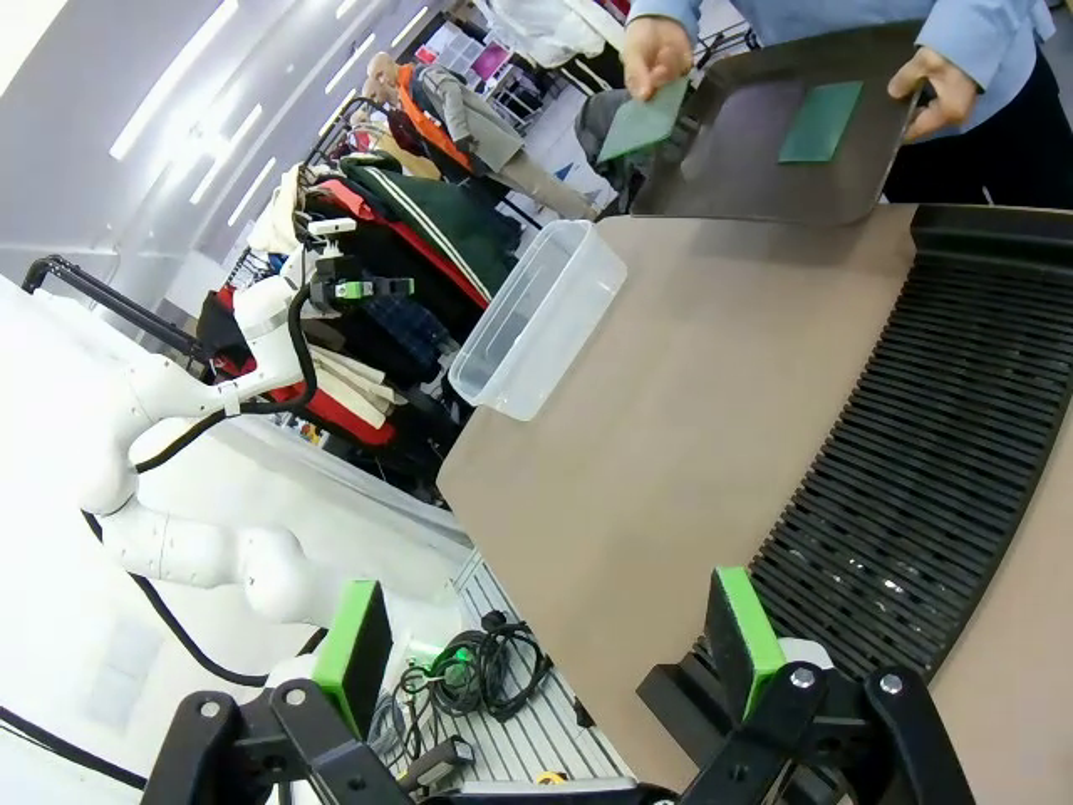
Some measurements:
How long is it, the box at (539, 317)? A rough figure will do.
297 mm.
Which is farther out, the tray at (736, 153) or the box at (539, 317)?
The box.
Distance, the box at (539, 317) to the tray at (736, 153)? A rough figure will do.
354 mm.
